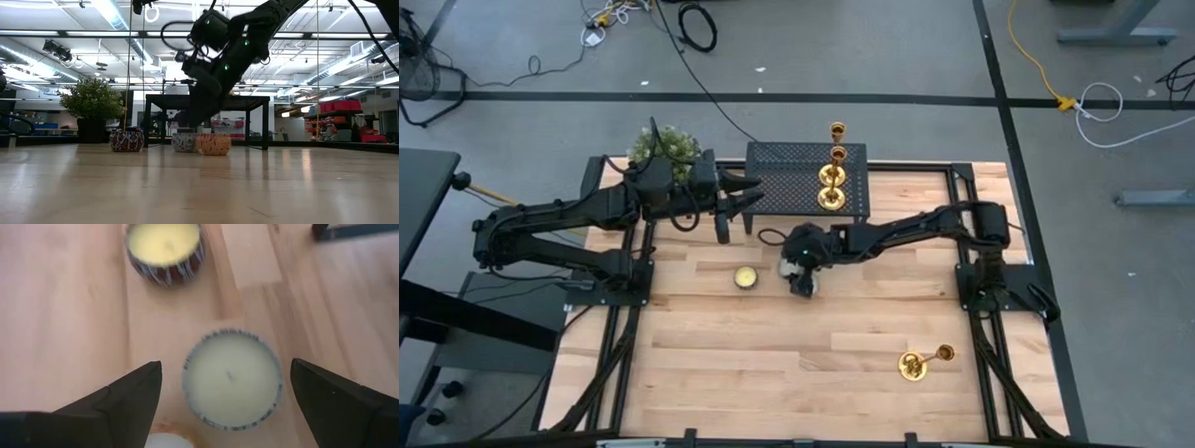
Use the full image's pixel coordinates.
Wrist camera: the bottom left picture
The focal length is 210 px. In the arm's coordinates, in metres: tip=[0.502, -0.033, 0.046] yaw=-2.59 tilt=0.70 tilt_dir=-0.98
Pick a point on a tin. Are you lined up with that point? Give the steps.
Tin: at (230, 378)
Going straight down, the gripper lands at: (226, 374)
Offset right in the picture ~ 0.003 m
Offset up in the picture ~ -0.002 m
Picture right, in the arm's axes = (cos(yaw), sin(yaw)) = (cos(-2.59), sin(-2.59)) = (-0.852, -0.524)
Picture up, in the arm's axes = (-sin(yaw), cos(yaw)) = (0.524, -0.852)
Move = offset right * picture right + offset up * picture up = 0.003 * (-0.852, -0.524) + (-0.002) * (0.524, -0.852) = (-0.004, 0.000) m
Target = tip + move = (0.502, -0.033) + (-0.004, 0.000) = (0.498, -0.033) m
Length of the move = sqrt((-0.004)**2 + 0.000**2) = 0.004 m
Lined up (within 0.02 m)? 0.004 < 0.02, so yes
